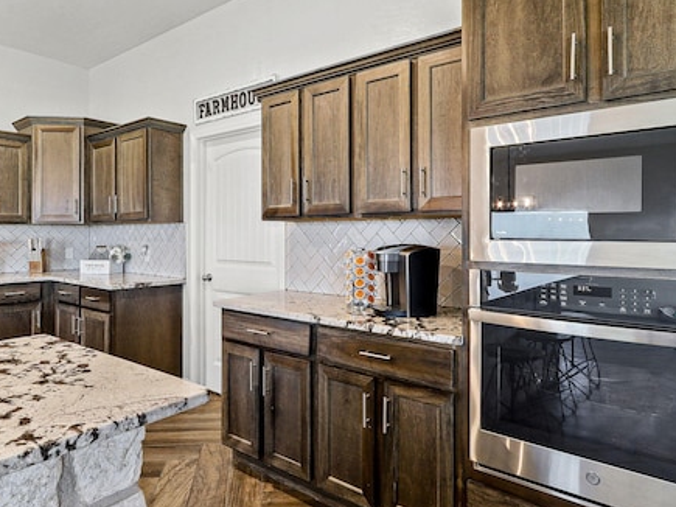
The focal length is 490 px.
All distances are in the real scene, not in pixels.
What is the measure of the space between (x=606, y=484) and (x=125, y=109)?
478 centimetres

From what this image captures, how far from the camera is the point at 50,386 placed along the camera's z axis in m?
1.07

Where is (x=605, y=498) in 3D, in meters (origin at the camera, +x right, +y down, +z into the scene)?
(0.83, 0.76, 1.64)

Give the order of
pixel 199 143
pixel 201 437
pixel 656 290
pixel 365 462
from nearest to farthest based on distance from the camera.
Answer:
pixel 656 290
pixel 365 462
pixel 201 437
pixel 199 143

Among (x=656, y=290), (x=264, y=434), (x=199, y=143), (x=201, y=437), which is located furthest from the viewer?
(x=199, y=143)

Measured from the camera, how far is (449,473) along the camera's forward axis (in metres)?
1.98

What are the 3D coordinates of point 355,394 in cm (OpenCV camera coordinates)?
(7, 62, 224)

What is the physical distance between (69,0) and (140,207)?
1661 mm

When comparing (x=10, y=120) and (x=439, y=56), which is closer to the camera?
(x=439, y=56)

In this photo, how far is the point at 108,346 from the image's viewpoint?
3.66 m

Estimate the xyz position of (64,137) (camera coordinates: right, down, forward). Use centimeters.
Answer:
(-247, -105, 428)

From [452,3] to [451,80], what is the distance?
64 cm

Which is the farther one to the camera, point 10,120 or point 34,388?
point 10,120

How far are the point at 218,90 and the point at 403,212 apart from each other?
2.19 metres

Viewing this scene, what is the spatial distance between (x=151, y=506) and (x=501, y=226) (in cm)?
209

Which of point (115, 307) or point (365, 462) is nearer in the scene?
point (365, 462)

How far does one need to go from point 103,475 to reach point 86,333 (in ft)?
10.7

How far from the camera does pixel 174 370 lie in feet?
13.5

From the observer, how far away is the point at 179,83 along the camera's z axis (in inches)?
163

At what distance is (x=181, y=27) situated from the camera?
4126mm

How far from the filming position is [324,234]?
3169 mm

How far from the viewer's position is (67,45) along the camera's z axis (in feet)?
14.6

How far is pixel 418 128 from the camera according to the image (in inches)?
91.1
